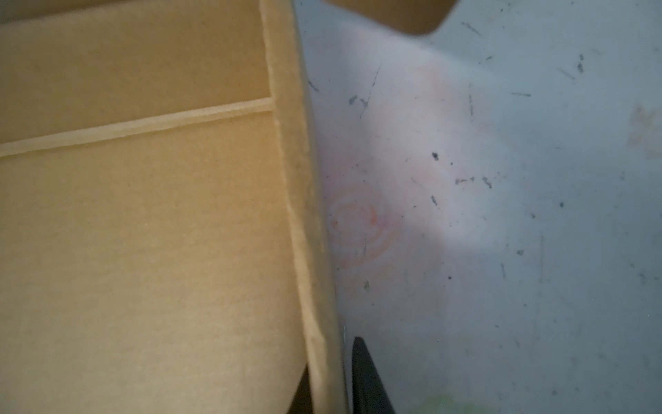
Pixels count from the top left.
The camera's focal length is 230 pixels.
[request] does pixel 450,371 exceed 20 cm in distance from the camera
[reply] no
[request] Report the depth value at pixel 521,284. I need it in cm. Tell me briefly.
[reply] About 10.7 cm from the camera.
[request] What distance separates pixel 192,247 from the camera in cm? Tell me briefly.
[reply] The depth is 9.8 cm.
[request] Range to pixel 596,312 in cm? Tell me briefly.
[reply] Around 10.6 cm.
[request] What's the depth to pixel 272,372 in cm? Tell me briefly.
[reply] Around 9.8 cm.
